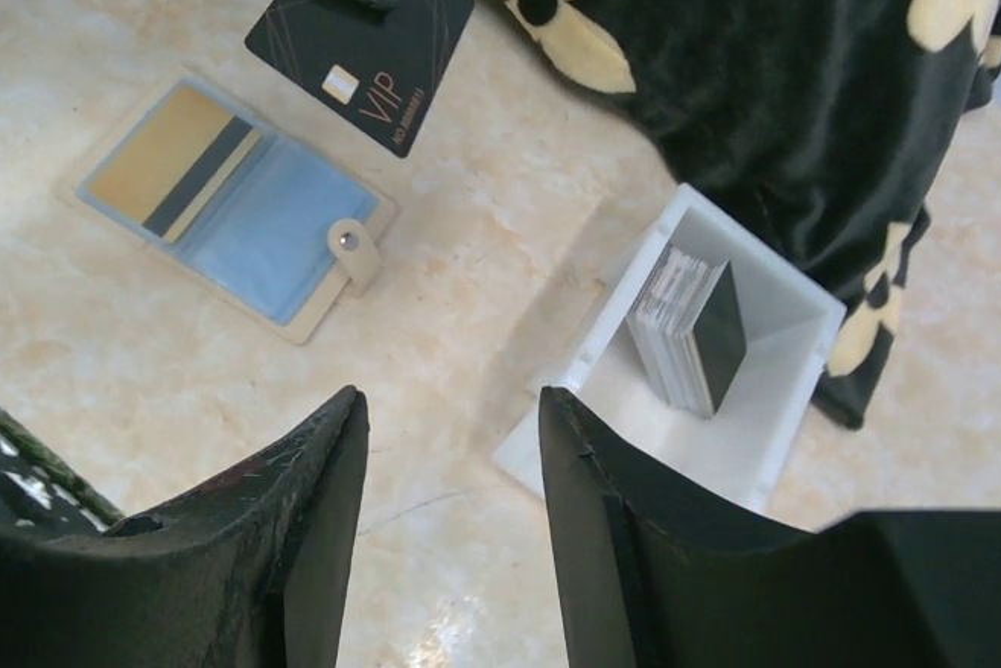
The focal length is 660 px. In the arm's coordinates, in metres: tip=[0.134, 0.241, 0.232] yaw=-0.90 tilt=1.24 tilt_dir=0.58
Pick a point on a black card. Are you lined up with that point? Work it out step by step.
Black card: at (362, 46)
Where the gripper would land, going straight down: (355, 487)
Error right in the image ≈ -0.026 m
Error up in the image ≈ 0.111 m
Image right, in the arm's axes = (cos(yaw), sin(yaw)) = (cos(-0.90), sin(-0.90)) = (0.622, -0.783)
Image up, in the arm's axes = (-sin(yaw), cos(yaw)) = (0.783, 0.622)
Move = error right × image right + error up × image up = -0.026 × (0.622, -0.783) + 0.111 × (0.783, 0.622) = (0.071, 0.089) m
New position = tip + move = (0.134, 0.241) + (0.071, 0.089) = (0.205, 0.330) m
Distance to move = √(0.071² + 0.089²) = 0.114 m
Lined up (within 0.02 m)? 0.114 ≥ 0.02, so no
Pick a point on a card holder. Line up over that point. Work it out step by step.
Card holder: at (231, 204)
Where the gripper would land, going straight down: (355, 487)
Error right in the image ≈ -0.080 m
Error up in the image ≈ 0.154 m
Image right, in the arm's axes = (cos(yaw), sin(yaw)) = (cos(-0.90), sin(-0.90)) = (0.622, -0.783)
Image up, in the arm's axes = (-sin(yaw), cos(yaw)) = (0.783, 0.622)
Move = error right × image right + error up × image up = -0.080 × (0.622, -0.783) + 0.154 × (0.783, 0.622) = (0.071, 0.158) m
New position = tip + move = (0.134, 0.241) + (0.071, 0.158) = (0.205, 0.399) m
Distance to move = √(0.071² + 0.158²) = 0.173 m
Lined up before the move (within 0.02 m)? 0.173 ≥ 0.02, so no
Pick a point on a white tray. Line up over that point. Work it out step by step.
White tray: at (772, 455)
Where the gripper would land, going straight down: (355, 487)
Error right in the image ≈ 0.201 m
Error up in the image ≈ 0.013 m
Image right, in the arm's axes = (cos(yaw), sin(yaw)) = (cos(-0.90), sin(-0.90)) = (0.622, -0.783)
Image up, in the arm's axes = (-sin(yaw), cos(yaw)) = (0.783, 0.622)
Move = error right × image right + error up × image up = 0.201 × (0.622, -0.783) + 0.013 × (0.783, 0.622) = (0.135, -0.149) m
New position = tip + move = (0.134, 0.241) + (0.135, -0.149) = (0.269, 0.092) m
Distance to move = √(0.135² + (-0.149)²) = 0.201 m
Lined up before the move (within 0.02 m)? 0.201 ≥ 0.02, so no
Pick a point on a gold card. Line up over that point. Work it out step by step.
Gold card: at (172, 149)
Where the gripper would land, going straight down: (355, 487)
Error right in the image ≈ -0.117 m
Error up in the image ≈ 0.185 m
Image right, in the arm's axes = (cos(yaw), sin(yaw)) = (cos(-0.90), sin(-0.90)) = (0.622, -0.783)
Image up, in the arm's axes = (-sin(yaw), cos(yaw)) = (0.783, 0.622)
Move = error right × image right + error up × image up = -0.117 × (0.622, -0.783) + 0.185 × (0.783, 0.622) = (0.072, 0.207) m
New position = tip + move = (0.134, 0.241) + (0.072, 0.207) = (0.206, 0.448) m
Distance to move = √(0.072² + 0.207²) = 0.219 m
Lined up before the move (within 0.02 m)? 0.219 ≥ 0.02, so no
